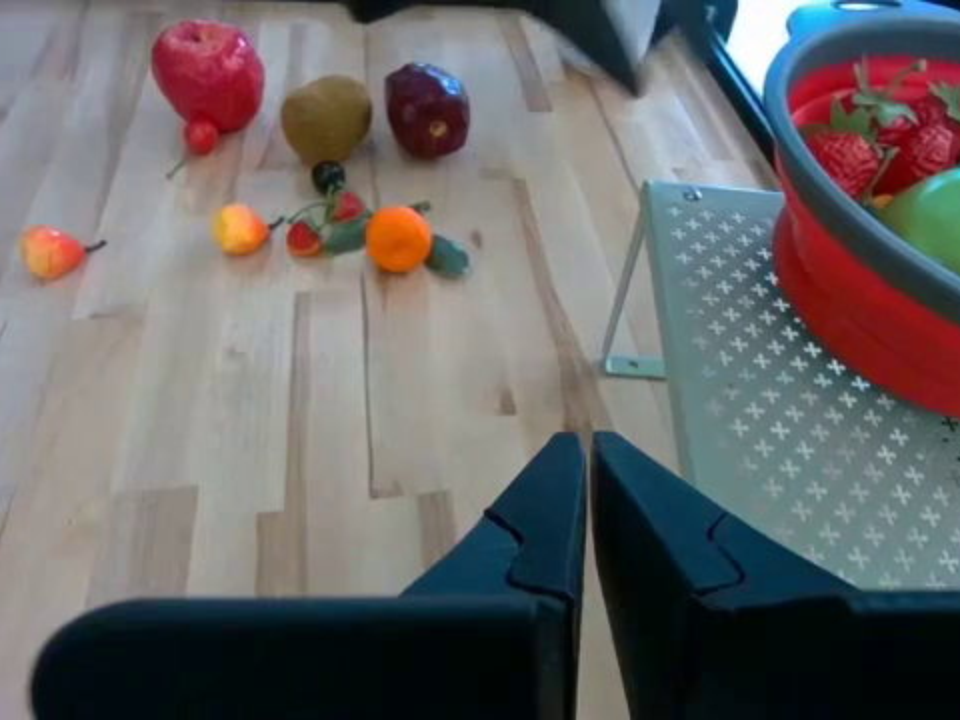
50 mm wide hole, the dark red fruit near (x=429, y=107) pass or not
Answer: No.
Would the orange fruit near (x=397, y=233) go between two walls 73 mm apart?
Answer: Yes.
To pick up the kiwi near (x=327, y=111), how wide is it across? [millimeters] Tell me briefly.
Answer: That'd be about 68 mm.
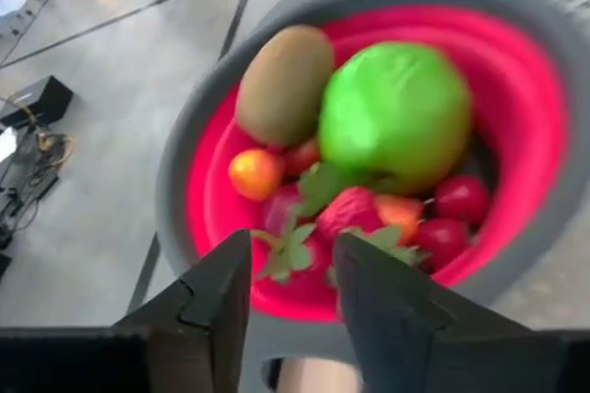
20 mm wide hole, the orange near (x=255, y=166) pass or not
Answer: No.
